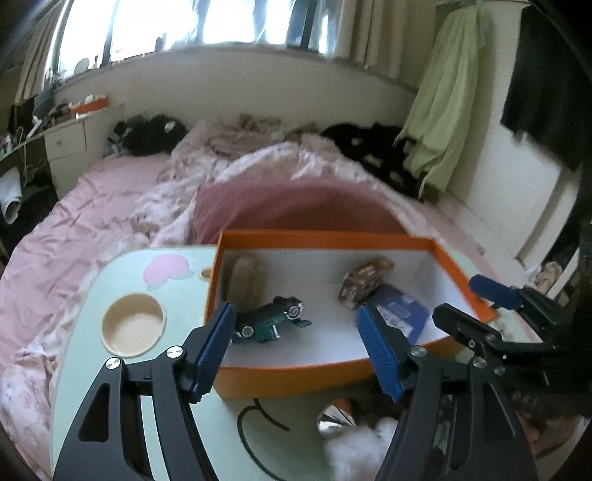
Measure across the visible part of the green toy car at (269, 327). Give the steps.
True span ≈ 3.2 cm
Opposite edges: (261, 306), (275, 341)
Apparent span = √((275 - 261)² + (341 - 306)²) = 38 px
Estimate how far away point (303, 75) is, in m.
0.88
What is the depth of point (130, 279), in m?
0.20
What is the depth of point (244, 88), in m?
0.89
